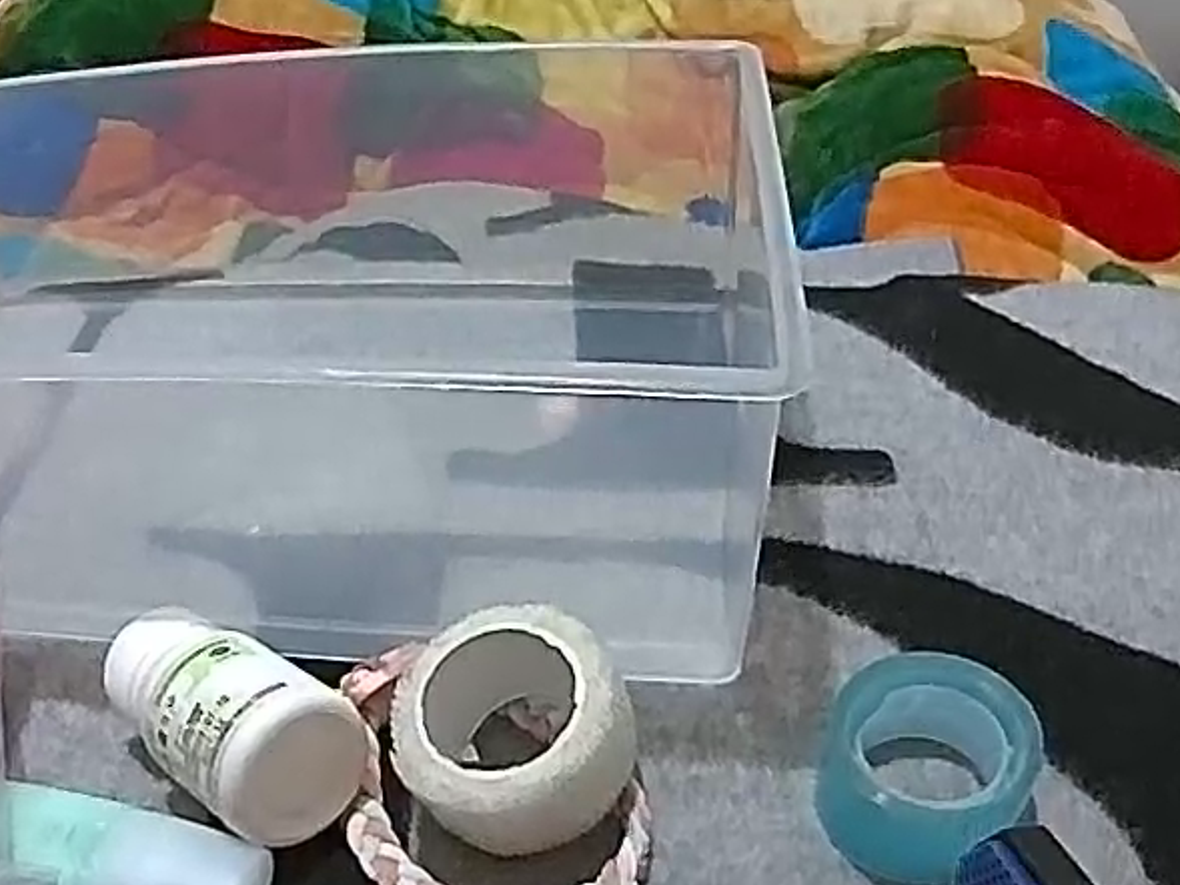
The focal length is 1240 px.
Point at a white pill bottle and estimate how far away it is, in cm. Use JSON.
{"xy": [227, 727], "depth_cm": 19.7}
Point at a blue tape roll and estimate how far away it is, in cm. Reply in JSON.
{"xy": [928, 767], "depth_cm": 20.7}
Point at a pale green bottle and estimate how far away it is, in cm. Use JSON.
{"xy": [131, 871], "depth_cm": 19.5}
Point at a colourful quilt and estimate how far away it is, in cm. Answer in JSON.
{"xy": [646, 9], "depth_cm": 83.8}
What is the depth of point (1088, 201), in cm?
59.6
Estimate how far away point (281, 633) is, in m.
0.24
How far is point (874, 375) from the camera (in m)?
0.30
